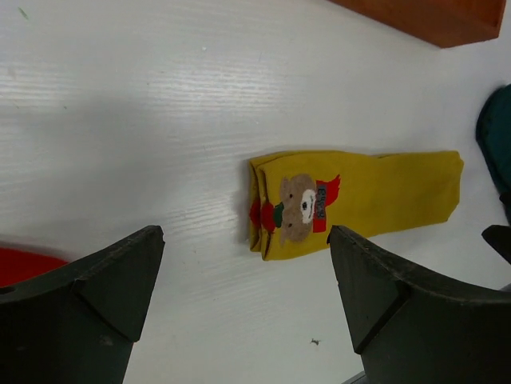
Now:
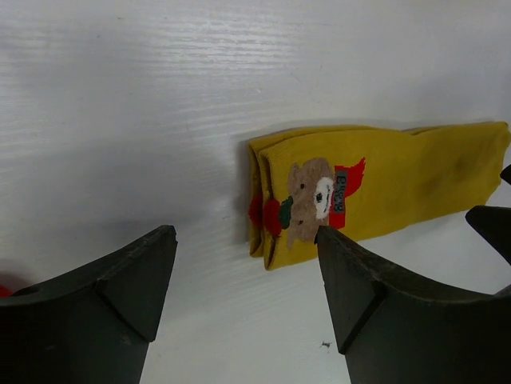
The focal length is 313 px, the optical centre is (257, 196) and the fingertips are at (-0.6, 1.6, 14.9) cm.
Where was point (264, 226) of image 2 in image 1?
[262, 225]
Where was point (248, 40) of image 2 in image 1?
[249, 86]
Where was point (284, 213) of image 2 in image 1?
[277, 215]
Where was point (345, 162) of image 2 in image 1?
[324, 177]
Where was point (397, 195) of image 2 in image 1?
[368, 207]
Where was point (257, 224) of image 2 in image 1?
[256, 224]
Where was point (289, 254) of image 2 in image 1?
[281, 251]
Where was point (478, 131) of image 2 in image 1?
[434, 157]
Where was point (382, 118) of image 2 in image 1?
[353, 145]
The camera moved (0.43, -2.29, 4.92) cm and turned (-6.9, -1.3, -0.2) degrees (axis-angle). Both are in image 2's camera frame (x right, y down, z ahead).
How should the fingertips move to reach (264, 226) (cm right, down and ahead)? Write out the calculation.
In image 1: (262, 225)
Lens distortion: small
Corrected for the turn = (262, 225) rotated by (6.9, 1.3, 0.2) degrees = (269, 187)
Shift in y = 187 - 226 = -39 px
Pixels from centre = 187 - 196 = -9 px
Depth = (focal length · move down - pixels from centre · move ahead) / shift = (313 · (-2.29) - (-9) · 4.92) / (-39) = (-716.77 - (-44.28)) / (-39) = -672.49 / (-39) = 17.2 cm
Right of the camera = (x - centre x) · depth / focal length = (264 - 257) · 17.2 / 313 = 0.4 cm
Down from the camera = (y - centre y) · depth / focal length = (226 - 196) · 17.2 / 313 = 1.6 cm
From the fingertips = (right, down, depth) - fingertips = (0.4, 1.6, 17.2) - (-0.6, 1.6, 14.9) = (1.0, 0.0, 2.3) cm
Between the fingers? no
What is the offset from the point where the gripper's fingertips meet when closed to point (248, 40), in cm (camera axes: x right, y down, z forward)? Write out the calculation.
In image 1: (249, 86)
Lens distortion: small
Corrected for the turn = (249, 86) rotated by (6.9, 1.3, 0.2) degrees = (256, 42)
Shift in x = 256 - 248 = 8 px, too small to triangulate
Depth ≈ 15.5 cm
Right of the camera = (x - centre x) · depth / focal length = (248 - 257) · 15.5 / 313 = -0.4 cm
Down from the camera = (y - centre y) · depth / focal length = (40 - 196) · 15.5 / 313 = -7.7 cm
From the fingertips = (right, down, depth) - fingertips = (-0.4, -7.7, 15.5) - (-0.6, 1.6, 14.9) = (0.2, -9.3, 0.6) cm
Between the fingers? no
